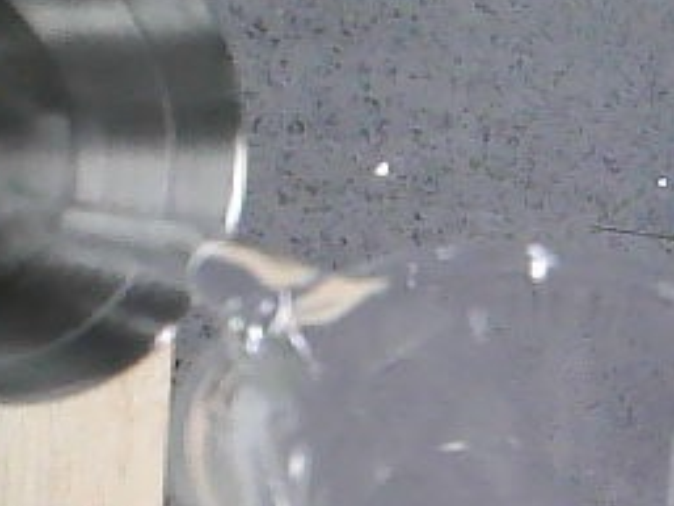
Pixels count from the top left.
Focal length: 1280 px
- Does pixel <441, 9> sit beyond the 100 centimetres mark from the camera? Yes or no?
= No
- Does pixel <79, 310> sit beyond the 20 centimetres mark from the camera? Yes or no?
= No
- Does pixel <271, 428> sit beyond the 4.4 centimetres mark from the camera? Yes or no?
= Yes
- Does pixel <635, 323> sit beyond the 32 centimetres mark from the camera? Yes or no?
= No
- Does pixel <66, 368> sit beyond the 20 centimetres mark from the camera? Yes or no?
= No
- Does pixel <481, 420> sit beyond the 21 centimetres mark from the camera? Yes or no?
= No
